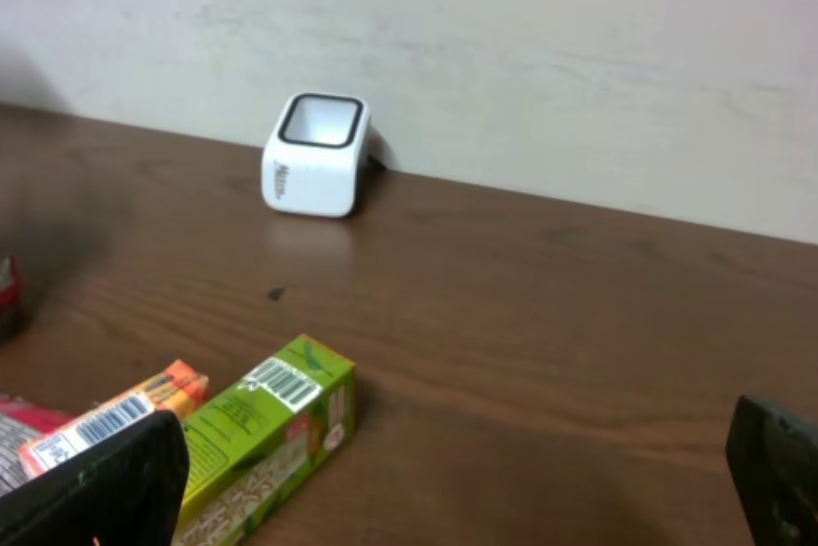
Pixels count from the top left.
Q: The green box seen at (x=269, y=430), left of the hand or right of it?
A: left
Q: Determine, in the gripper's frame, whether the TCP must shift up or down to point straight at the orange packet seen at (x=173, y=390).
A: down
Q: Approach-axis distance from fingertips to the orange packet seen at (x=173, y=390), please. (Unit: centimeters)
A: 12
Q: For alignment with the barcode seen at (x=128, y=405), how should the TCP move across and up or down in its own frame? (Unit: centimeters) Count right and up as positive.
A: (-14, -8)
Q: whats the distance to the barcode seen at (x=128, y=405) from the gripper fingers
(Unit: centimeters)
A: 19
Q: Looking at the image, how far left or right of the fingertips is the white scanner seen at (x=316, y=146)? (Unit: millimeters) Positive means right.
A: -120
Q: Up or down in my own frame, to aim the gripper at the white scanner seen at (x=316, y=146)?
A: down
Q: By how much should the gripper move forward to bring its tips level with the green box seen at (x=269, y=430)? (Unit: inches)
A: 4
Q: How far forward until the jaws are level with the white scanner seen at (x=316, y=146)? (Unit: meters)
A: 0.41
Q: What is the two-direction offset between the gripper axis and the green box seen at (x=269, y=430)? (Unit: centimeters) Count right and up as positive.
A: (-7, -9)
